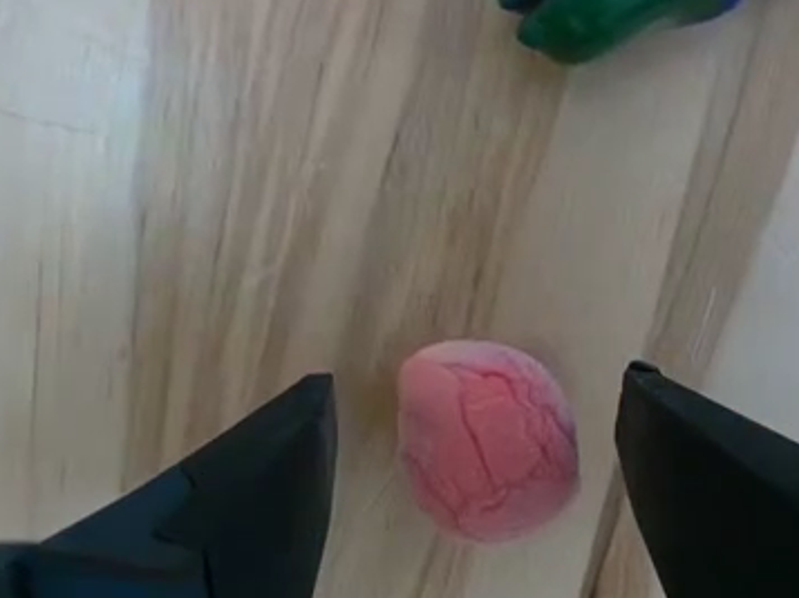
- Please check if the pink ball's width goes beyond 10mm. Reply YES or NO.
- YES
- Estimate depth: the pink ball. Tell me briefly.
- 106mm or so.
